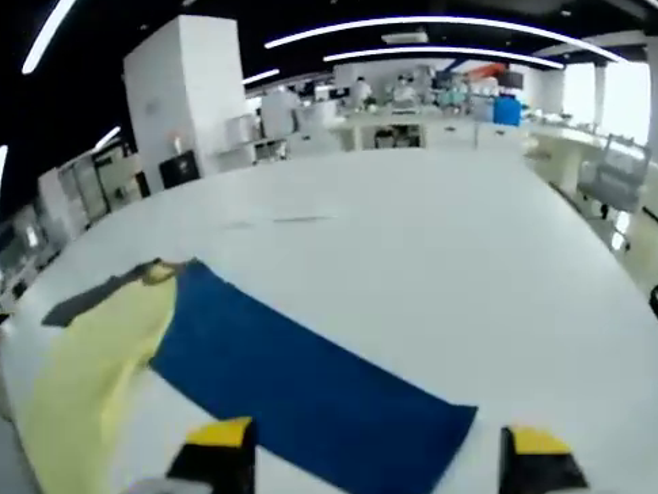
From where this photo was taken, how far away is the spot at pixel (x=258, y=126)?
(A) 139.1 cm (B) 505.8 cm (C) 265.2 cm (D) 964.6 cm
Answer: C
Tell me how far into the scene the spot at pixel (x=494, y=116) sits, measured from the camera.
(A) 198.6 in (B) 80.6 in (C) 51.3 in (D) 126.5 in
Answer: B
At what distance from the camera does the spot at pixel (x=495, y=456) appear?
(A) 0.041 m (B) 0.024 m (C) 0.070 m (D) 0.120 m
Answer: D
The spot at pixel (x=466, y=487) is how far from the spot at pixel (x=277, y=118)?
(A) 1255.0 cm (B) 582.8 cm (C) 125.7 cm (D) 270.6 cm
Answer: D
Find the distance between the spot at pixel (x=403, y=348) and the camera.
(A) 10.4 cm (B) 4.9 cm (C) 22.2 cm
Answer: C
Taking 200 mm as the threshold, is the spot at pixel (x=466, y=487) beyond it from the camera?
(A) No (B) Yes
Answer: A
